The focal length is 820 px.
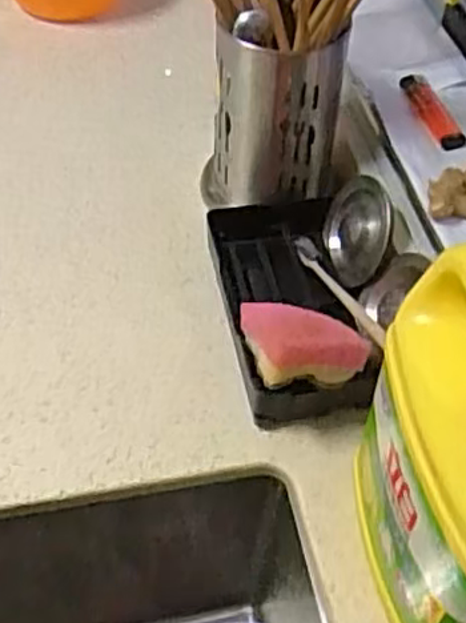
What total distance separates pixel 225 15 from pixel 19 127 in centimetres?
28.6

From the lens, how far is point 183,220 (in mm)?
699

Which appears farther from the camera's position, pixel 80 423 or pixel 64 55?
pixel 64 55

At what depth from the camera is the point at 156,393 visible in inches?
22.99

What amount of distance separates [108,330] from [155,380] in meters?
0.06

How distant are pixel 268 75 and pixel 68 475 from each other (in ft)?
1.03

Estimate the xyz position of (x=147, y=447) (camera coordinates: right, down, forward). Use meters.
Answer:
(-0.058, 0.092, 0.556)

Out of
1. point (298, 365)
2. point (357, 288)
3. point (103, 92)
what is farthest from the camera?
point (103, 92)

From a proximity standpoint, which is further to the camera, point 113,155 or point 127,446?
point 113,155

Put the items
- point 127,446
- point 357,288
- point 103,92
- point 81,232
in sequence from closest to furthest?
point 127,446 → point 357,288 → point 81,232 → point 103,92

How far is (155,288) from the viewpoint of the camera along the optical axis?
2.138 feet

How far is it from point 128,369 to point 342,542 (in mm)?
195

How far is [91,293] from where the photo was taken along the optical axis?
65.1 centimetres

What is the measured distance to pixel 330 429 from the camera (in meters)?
0.57

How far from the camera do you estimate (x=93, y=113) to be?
0.81 meters

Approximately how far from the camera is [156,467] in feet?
1.80

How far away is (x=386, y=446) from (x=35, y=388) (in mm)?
270

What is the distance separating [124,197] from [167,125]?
4.53 inches

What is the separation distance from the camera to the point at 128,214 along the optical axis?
0.71 meters

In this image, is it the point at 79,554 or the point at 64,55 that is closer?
the point at 79,554

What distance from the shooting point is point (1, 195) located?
71.2cm

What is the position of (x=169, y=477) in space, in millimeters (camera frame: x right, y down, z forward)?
(-42, 110, 545)

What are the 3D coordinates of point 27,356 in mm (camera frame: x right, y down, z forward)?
(-150, 32, 600)
